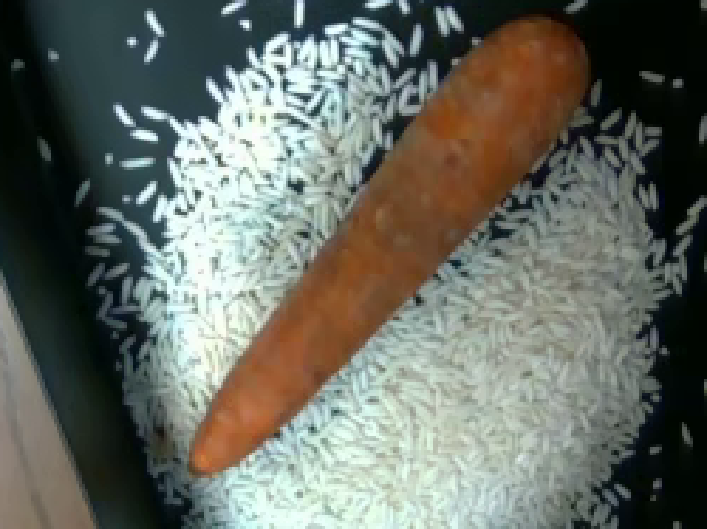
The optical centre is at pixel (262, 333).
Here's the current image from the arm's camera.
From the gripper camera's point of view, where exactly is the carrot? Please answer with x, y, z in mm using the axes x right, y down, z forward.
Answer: [47, -43, 195]
